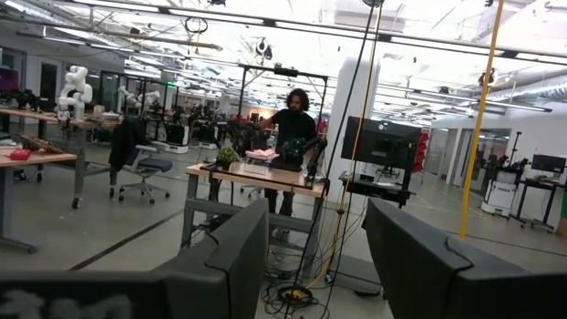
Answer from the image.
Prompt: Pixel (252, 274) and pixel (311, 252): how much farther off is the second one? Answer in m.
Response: Depth difference is 2.58m.

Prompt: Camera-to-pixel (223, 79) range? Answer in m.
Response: Its depth is about 5.22m.

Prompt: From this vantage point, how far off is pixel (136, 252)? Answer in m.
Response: Roughly 2.61m.

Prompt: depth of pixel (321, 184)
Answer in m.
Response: Maybe 2.69m.

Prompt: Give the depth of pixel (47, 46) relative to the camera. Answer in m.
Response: The camera is 5.00m from pixel (47, 46).

